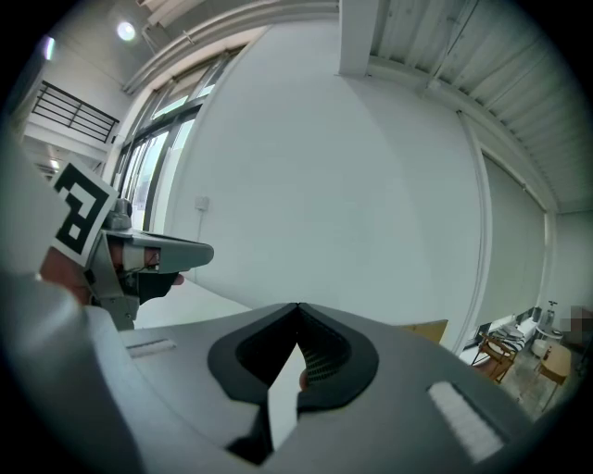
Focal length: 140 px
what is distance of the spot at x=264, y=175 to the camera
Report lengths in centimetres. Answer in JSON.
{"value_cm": 72.4}
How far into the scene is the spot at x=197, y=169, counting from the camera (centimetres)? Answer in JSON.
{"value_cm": 80.3}
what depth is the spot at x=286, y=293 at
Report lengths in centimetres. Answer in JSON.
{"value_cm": 68.3}
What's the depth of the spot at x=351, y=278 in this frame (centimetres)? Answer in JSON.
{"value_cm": 64.2}
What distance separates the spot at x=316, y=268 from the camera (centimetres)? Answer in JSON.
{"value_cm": 66.8}
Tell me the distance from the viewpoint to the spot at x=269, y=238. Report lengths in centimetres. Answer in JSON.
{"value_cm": 71.0}
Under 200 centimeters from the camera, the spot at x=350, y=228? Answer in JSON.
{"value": true}
